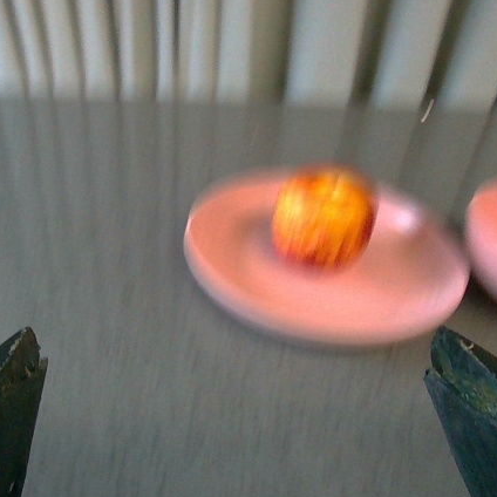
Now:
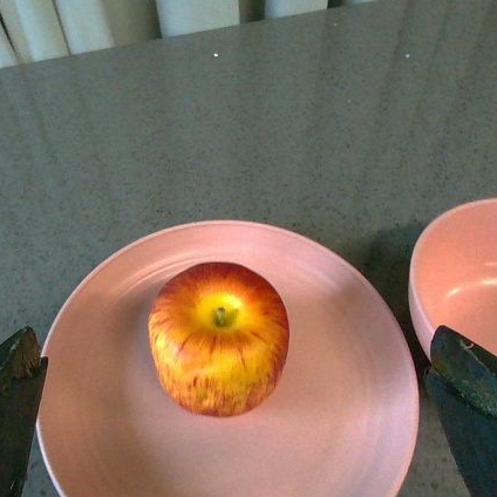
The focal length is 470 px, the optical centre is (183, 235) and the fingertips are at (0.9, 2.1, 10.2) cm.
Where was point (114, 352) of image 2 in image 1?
[236, 242]
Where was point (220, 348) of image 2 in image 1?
[328, 204]
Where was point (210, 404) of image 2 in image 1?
[313, 246]
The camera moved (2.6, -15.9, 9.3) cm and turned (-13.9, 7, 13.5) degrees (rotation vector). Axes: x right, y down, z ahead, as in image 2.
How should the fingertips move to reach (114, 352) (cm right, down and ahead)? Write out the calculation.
Same point in image 1: (236, 242)
Lens distortion: small
Without the rotation = (236, 242) rotated by (13.9, -7, -13.5) degrees = (166, 121)
Shift in y = 121 − 352 = -231 px
Pixels from centre = 121 − 235 = -114 px
Depth = (focal length × move down − pixels from centre × move ahead) / shift = (470 × (-15.9) − (-114) × 9.3) / (-231) = (-7473 − (-1060.2)) / (-231) = -6412.8 / (-231) = 27.8 cm
Right of the camera = (x − centre x) × depth / focal length = (114 − 183) × 27.8 / 470 = -4.1 cm
Down from the camera = (y − centre y) × depth / focal length = (352 − 235) × 27.8 / 470 = 6.9 cm
From the fingertips = (right, down, depth) − fingertips = (-4.1, 6.9, 27.8) − (0.9, 2.1, 10.2) = (-5.0, 4.8, 17.6) cm
Would closing now pinch that exact spot? no
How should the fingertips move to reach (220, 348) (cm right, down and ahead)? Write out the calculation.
Same point in image 1: (328, 204)
Lens distortion: small
Without the rotation = (328, 204) rotated by (13.9, -7, -13.5) degrees = (248, 61)
Shift in y = 61 − 348 = -287 px
Pixels from centre = 61 − 235 = -174 px
Depth = (focal length × move down − pixels from centre × move ahead) / shift = (470 × (-15.9) − (-174) × 9.3) / (-287) = (-7473 − (-1618.2)) / (-287) = -5854.8 / (-287) = 20.4 cm
Right of the camera = (x − centre x) × depth / focal length = (220 − 183) × 20.4 / 470 = 1.6 cm
Down from the camera = (y − centre y) × depth / focal length = (348 − 235) × 20.4 / 470 = 4.9 cm
From the fingertips = (right, down, depth) − fingertips = (1.6, 4.9, 20.4) − (0.9, 2.1, 10.2) = (0.7, 2.8, 10.2) cm
Would closing now pinch that exact spot? no
